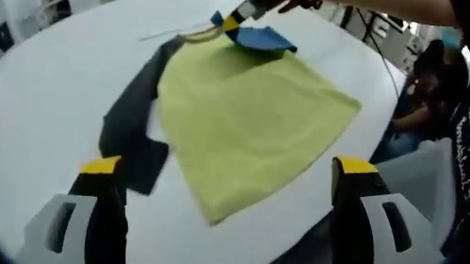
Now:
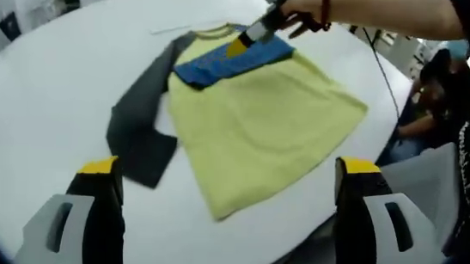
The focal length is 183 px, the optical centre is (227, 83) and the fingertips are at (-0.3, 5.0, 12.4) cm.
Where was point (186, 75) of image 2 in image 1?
[175, 80]
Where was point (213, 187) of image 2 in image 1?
[206, 192]
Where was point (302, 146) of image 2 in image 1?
[294, 146]
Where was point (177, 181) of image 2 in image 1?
[170, 187]
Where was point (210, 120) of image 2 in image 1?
[201, 124]
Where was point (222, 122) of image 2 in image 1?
[212, 126]
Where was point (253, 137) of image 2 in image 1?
[244, 139]
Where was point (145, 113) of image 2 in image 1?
[136, 121]
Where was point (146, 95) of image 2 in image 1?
[136, 102]
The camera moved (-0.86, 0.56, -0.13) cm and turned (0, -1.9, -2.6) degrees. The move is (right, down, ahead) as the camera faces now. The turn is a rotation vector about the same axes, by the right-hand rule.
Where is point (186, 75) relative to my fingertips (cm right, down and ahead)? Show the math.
Same point in image 1: (175, 80)
Lens distortion: small
With the camera's turn undone = (175, 80) rotated by (0, 1.9, 2.6) degrees = (182, 78)
Disparity in x = 182 - 186 = -4 px, too small to triangulate
Depth by eye ≈ 35.3 cm
Right of the camera ≈ -8.2 cm
Down from the camera ≈ -1.7 cm
From the fingertips = (right, down, depth) - fingertips = (-8.2, -1.7, 35.3) - (-0.3, 5.0, 12.4) = (-7.9, -6.7, 22.9) cm
If I closed now, would that point be between the fingertips? no
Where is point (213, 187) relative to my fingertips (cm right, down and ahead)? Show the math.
Same point in image 1: (206, 192)
Lens distortion: too large to triangulate
Depth by eye ≈ 20.6 cm
Right of the camera ≈ -1.8 cm
Down from the camera ≈ 13.3 cm
From the fingertips = (right, down, depth) - fingertips = (-1.8, 13.3, 20.6) - (-0.3, 5.0, 12.4) = (-1.5, 8.3, 8.2) cm
If I closed now, would that point be between the fingertips? no
